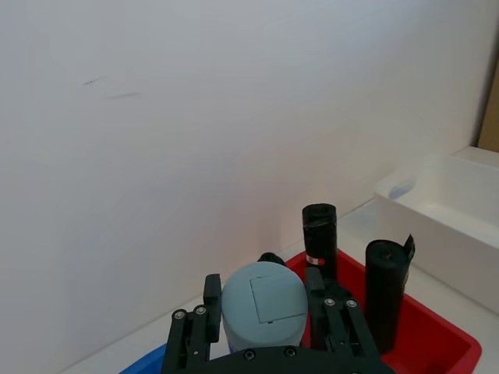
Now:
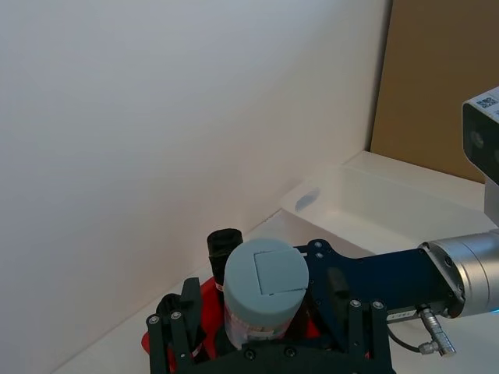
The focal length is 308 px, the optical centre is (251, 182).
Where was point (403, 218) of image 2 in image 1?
out of view
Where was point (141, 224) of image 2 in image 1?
[239, 197]
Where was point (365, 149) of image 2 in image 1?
[471, 144]
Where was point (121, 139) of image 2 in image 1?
[229, 115]
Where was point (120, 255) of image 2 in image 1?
[220, 223]
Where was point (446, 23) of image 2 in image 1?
out of view
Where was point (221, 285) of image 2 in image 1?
[312, 258]
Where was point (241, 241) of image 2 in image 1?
[335, 216]
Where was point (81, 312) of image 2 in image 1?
[185, 269]
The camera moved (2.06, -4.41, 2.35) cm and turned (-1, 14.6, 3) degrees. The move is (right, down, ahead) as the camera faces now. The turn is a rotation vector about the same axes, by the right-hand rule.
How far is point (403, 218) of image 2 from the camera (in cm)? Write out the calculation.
Match in image 1: out of view, so can't triangulate
Estimated depth ≈ 59.0 cm
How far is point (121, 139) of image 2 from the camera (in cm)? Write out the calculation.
Match in image 1: (229, 115)
Lens distortion: small
Without the rotation = (229, 115) rotated by (1, -14.6, -3) degrees = (143, 109)
Parallax in y = 109 - 139 = -30 px
Pixels from centre = 109 - 182 = -73 px
Depth = (focal length · move down - pixels from centre · move ahead) / parallax = (308 · (-4.41) - (-73) · 2.35) / (-30) = (-1358.28 - (-171.55)) / (-30) = -1186.73 / (-30) = 39.6 cm
